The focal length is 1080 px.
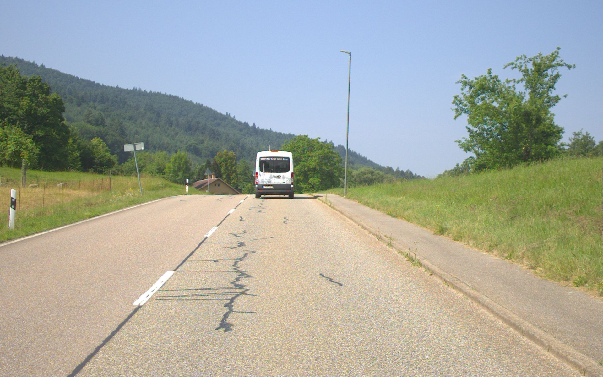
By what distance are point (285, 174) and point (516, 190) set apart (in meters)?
29.0

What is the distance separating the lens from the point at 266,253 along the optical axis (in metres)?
19.6

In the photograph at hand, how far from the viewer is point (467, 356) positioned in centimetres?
897

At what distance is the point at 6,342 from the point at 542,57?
153ft

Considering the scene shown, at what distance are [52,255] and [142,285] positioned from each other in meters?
5.31

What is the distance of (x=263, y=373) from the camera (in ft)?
27.0

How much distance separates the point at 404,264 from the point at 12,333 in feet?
27.5

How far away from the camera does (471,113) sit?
55.1m

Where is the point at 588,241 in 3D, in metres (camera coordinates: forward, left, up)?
(15.75, -4.22, -0.83)

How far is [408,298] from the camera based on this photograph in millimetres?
12879

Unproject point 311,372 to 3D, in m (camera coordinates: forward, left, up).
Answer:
(8.28, -0.09, -1.44)

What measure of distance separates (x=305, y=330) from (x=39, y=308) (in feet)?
11.0

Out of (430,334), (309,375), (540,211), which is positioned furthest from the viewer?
(540,211)

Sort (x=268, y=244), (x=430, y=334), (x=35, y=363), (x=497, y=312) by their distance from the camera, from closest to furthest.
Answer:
(x=35, y=363) → (x=430, y=334) → (x=497, y=312) → (x=268, y=244)

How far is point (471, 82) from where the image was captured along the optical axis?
177 feet

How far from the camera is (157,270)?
16.6 meters

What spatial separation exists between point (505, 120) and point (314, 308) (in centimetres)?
4182

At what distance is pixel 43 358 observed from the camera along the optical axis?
8897mm

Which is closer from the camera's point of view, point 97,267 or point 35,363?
point 35,363

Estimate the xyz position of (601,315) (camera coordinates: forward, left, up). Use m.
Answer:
(10.90, -3.06, -1.32)

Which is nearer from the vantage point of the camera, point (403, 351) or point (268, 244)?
point (403, 351)

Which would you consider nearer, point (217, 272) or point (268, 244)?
point (217, 272)

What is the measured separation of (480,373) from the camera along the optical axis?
8.22m
